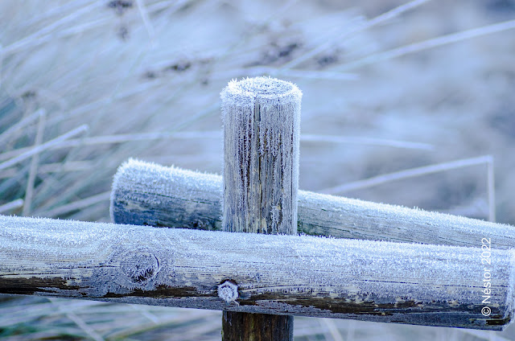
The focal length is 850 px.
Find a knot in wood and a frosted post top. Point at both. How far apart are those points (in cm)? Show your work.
Knot in wood: pixel (140, 266), depth: about 90.8 cm
Frosted post top: pixel (261, 90), depth: about 96.0 cm
Difference in the image plane: about 23.3 cm
Depth difference = 96.0 - 90.8 = 5.2 cm
Distance = sqrt(difference in the image plane^2 + depth difference^2) = sqrt(23.3^2 + 5.2^2) = 23.9 cm
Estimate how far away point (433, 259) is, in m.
0.900
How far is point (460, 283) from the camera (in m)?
0.880
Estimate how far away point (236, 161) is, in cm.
96.3
